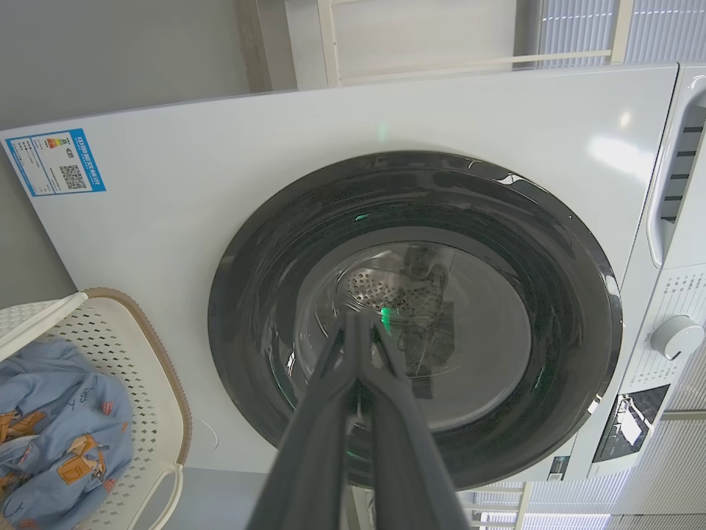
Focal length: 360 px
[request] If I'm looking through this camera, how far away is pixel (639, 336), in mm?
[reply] 405 mm
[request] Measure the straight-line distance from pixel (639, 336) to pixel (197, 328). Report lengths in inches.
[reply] 21.1 in
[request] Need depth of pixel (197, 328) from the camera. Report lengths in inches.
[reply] 18.6 in
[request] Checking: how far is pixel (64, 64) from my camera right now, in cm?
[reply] 46.2 cm
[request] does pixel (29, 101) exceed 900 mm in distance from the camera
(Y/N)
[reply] N
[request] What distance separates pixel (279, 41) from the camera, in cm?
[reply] 85.2 cm
